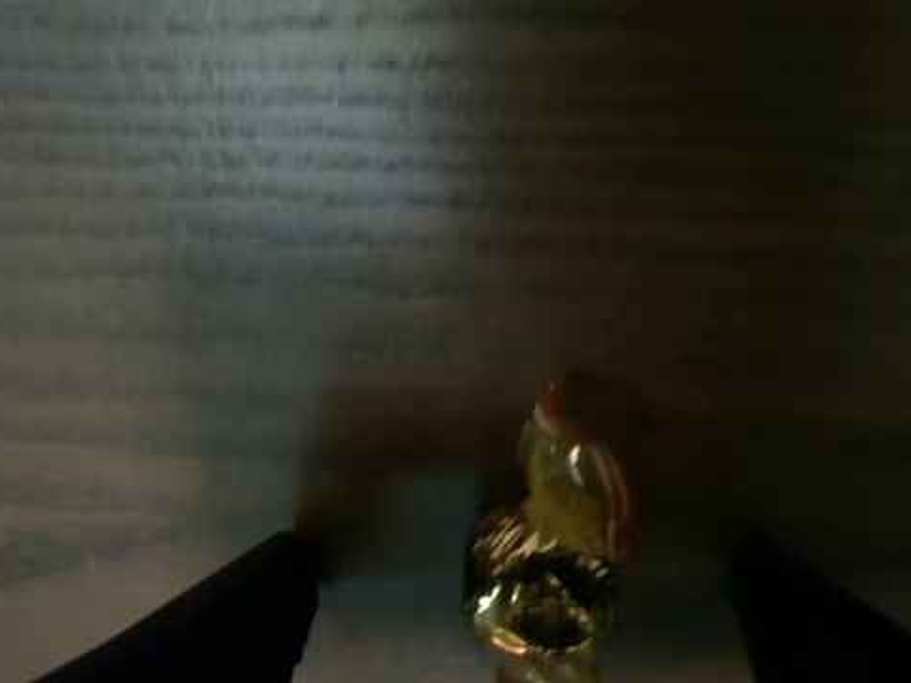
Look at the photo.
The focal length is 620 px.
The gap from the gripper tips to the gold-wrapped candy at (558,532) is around 1.9 centimetres.
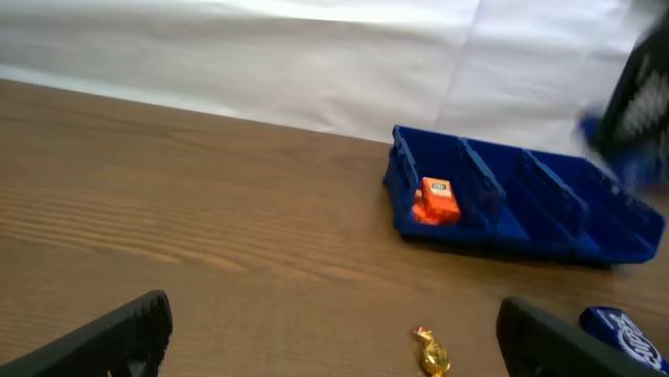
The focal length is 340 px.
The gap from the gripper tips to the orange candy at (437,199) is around 32.6 centimetres.
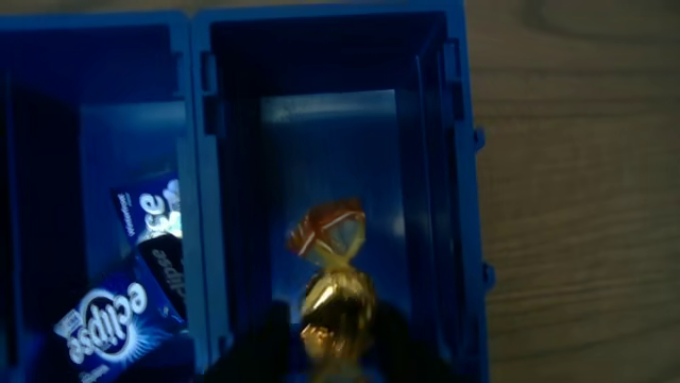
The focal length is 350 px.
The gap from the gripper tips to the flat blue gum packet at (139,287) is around 9.6 centimetres.
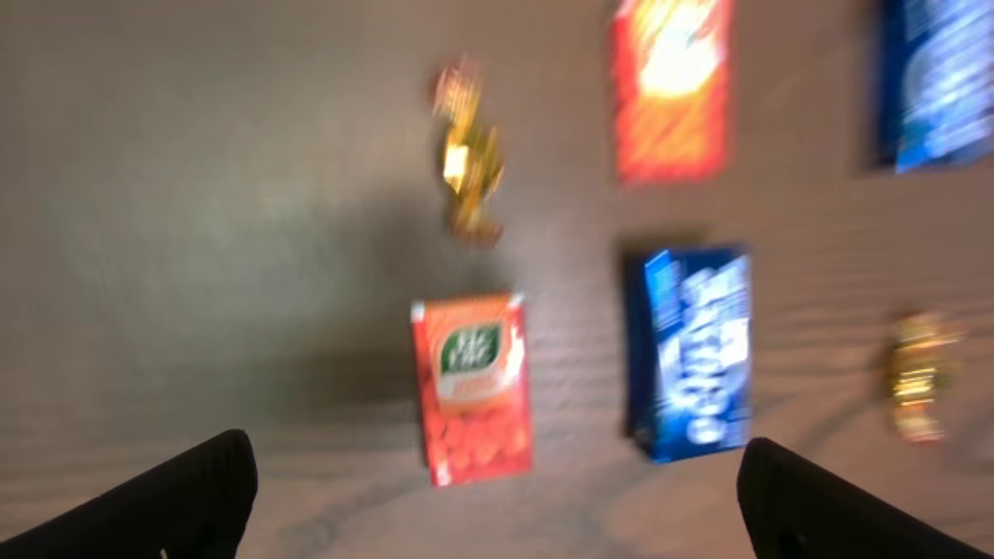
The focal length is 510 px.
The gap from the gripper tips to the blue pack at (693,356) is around 11.3 centimetres.
